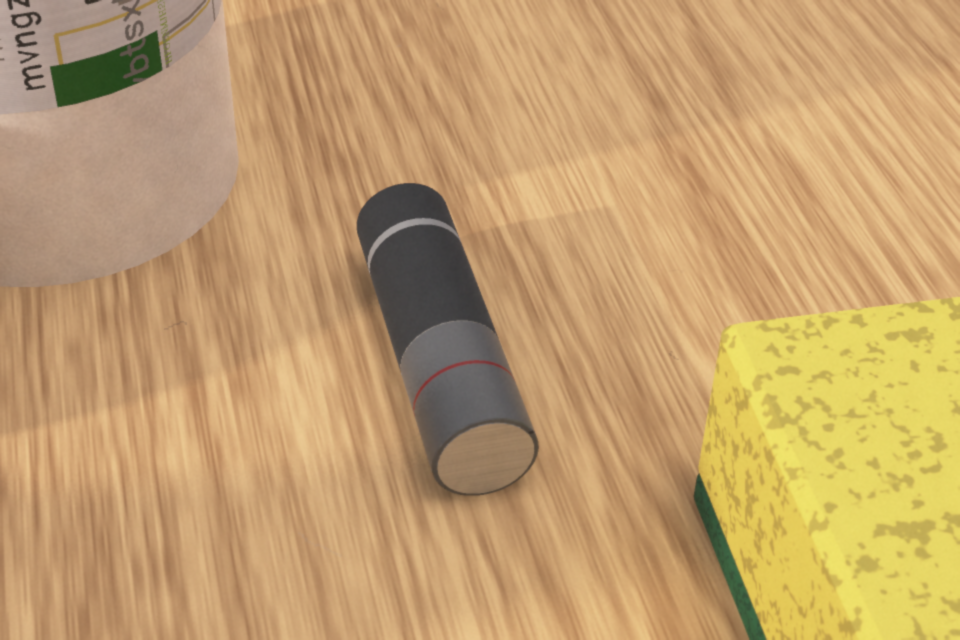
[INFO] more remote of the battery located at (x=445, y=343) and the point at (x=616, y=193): The point at (x=616, y=193).
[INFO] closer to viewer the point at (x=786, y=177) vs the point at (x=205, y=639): The point at (x=205, y=639).
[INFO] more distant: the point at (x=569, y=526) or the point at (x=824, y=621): The point at (x=569, y=526).
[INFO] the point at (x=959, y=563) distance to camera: 0.203m.
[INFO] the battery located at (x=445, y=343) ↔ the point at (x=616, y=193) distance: 0.077m.
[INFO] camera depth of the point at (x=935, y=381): 0.228m.
